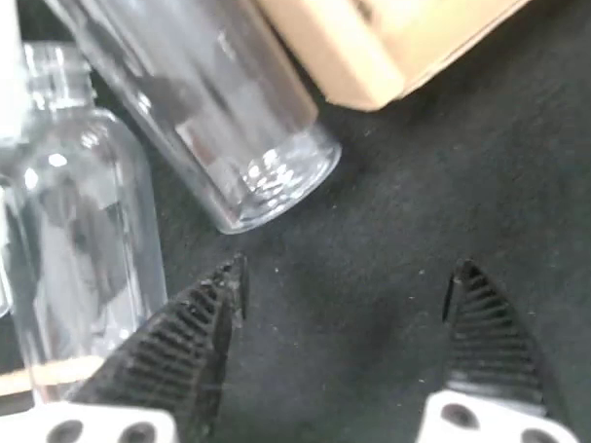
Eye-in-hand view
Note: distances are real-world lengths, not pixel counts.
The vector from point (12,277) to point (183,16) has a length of 9.6 centimetres.
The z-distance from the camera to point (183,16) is 9.9 centimetres.
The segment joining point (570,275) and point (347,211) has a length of 9.3 centimetres.
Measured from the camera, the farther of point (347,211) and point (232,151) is point (347,211).
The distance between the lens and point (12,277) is 13.5 centimetres.
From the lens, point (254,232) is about 15.2 centimetres away.
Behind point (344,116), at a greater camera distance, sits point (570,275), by 2.8 centimetres.
